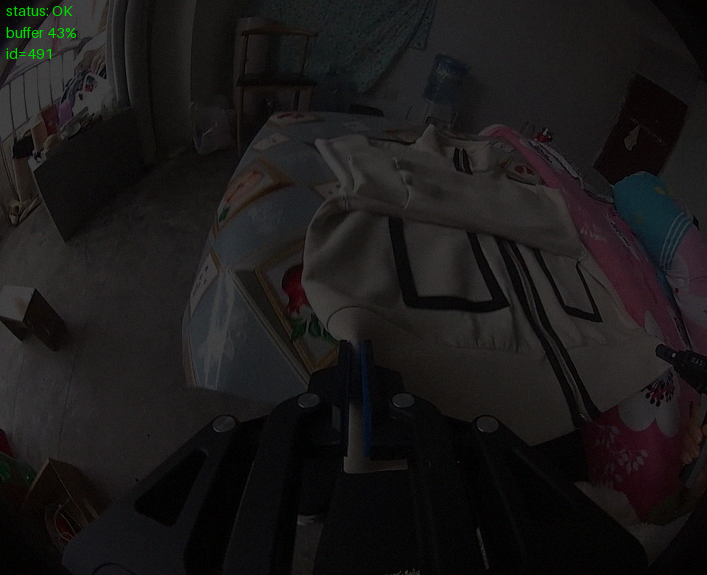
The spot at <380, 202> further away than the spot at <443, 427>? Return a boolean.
true
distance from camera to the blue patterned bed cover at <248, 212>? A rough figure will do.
approx. 0.28 meters
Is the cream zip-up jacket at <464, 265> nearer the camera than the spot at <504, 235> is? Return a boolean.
true
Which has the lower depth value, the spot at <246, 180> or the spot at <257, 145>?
the spot at <246, 180>
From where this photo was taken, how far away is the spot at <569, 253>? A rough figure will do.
approx. 0.35 meters
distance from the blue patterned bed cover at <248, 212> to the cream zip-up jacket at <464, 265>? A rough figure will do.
approx. 0.25 meters
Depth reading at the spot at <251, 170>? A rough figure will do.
approx. 0.36 meters
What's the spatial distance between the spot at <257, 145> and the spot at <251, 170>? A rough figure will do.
approx. 0.10 meters
